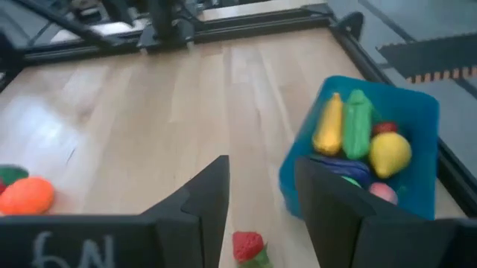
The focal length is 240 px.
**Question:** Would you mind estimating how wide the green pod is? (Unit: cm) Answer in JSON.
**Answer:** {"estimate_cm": 3.2}

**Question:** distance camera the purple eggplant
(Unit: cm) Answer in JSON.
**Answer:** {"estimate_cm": 26.3}

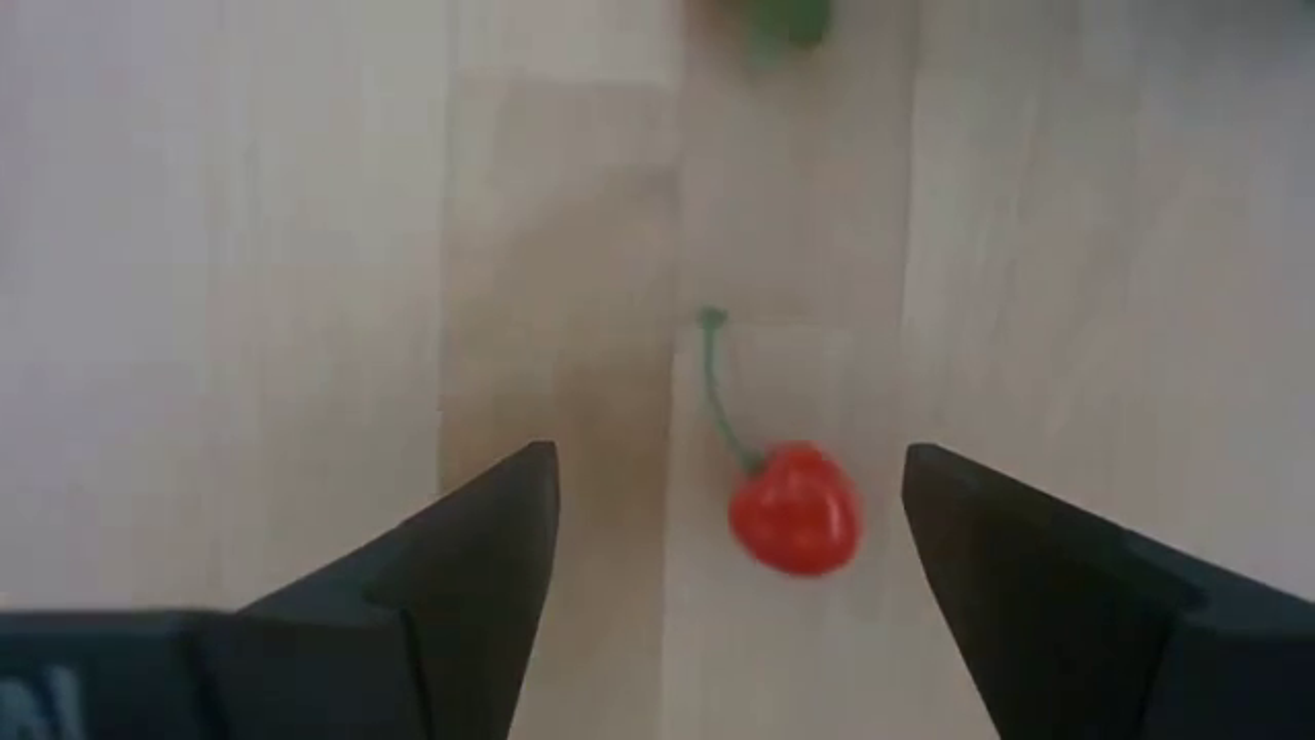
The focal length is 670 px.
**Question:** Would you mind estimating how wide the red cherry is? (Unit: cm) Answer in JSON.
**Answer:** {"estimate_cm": 2.5}

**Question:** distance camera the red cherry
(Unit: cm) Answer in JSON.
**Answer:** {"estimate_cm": 12.6}

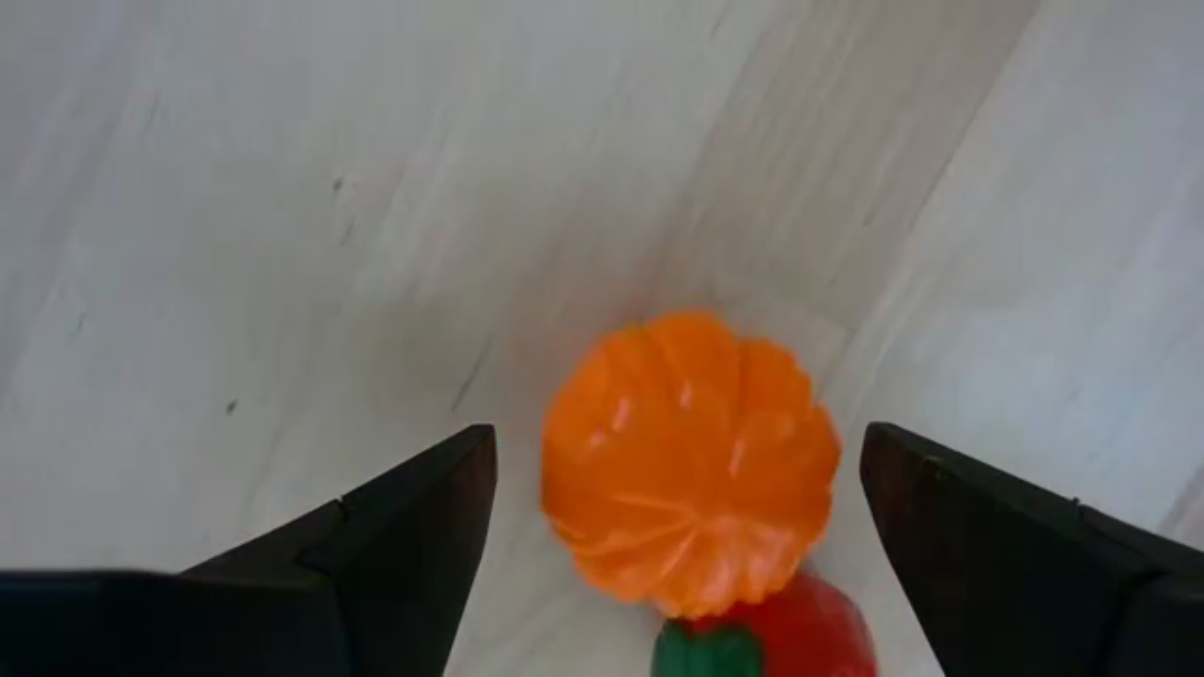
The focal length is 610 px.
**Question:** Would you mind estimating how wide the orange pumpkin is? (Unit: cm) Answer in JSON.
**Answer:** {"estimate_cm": 4.6}

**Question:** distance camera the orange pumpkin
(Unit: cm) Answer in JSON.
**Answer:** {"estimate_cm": 8.8}

